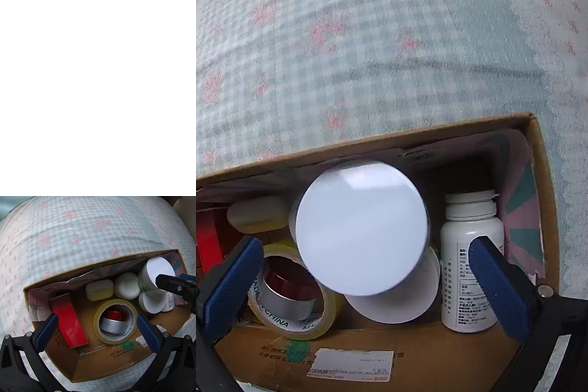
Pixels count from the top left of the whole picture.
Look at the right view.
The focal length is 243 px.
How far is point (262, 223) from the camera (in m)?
0.204
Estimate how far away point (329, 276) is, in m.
0.110
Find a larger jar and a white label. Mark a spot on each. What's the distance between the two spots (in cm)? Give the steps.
Larger jar: at (362, 228), depth ≈ 10.9 cm
White label: at (350, 364), depth ≈ 14.3 cm
Offset across the image ≈ 12.5 cm
Depth offset = 14.3 − 10.9 = 3.4 cm
Total distance = √(offset across the image² + depth offset²) = √(12.5² + 3.4²) = 13.0 cm
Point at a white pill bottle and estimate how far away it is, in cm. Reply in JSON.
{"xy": [454, 269], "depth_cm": 14.8}
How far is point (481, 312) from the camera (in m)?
0.135
